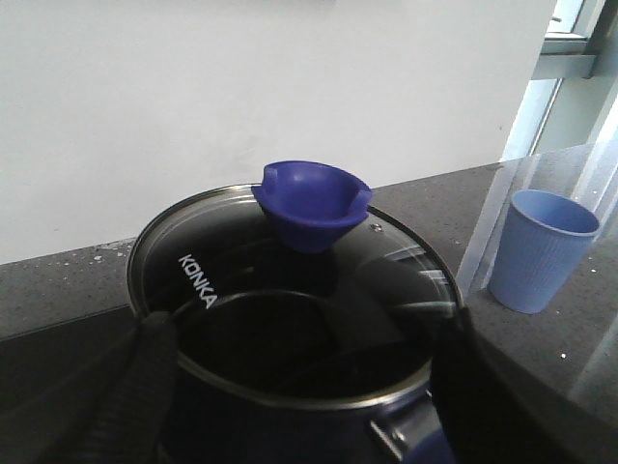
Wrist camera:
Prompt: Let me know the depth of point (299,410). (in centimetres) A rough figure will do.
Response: 17cm

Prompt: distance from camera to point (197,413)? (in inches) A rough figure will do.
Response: 8in

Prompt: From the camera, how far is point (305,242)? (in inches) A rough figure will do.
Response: 8in

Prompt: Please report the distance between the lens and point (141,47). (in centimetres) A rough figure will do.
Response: 39cm

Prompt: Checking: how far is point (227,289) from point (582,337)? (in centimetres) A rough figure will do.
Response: 41cm

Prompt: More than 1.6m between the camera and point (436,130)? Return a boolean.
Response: False

